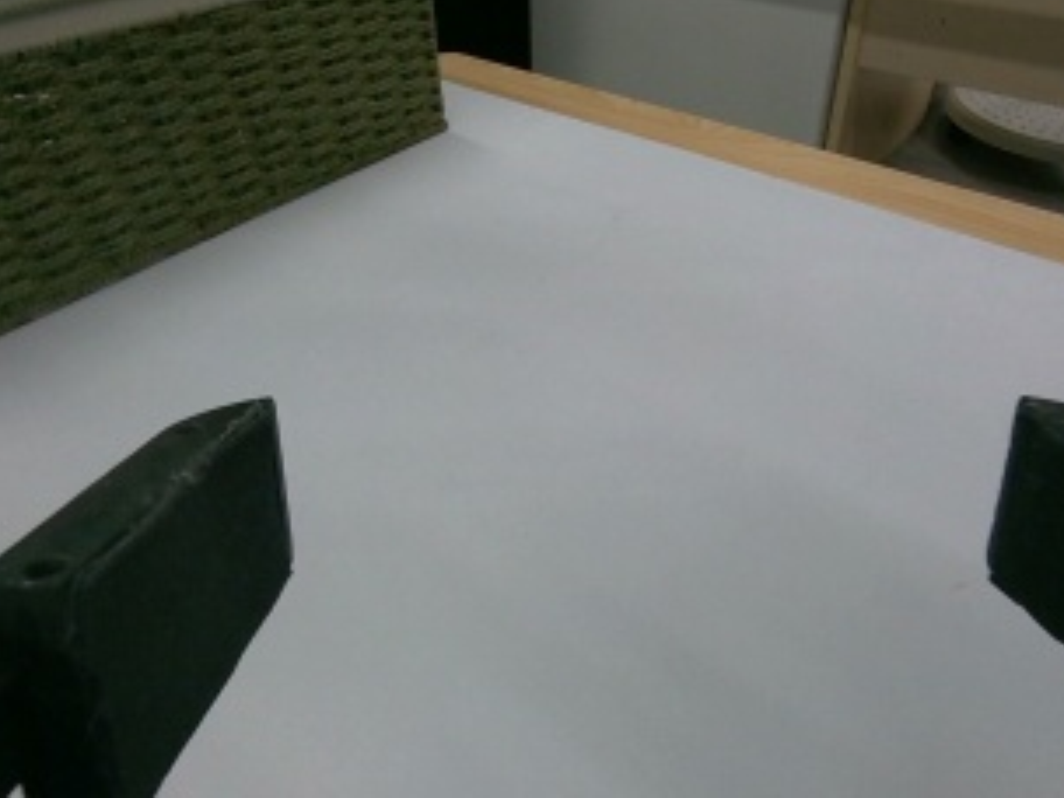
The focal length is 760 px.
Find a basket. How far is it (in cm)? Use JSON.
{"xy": [54, 162], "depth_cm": 35.7}
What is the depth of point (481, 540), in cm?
26.6
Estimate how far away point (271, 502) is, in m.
0.088
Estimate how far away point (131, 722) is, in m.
0.064
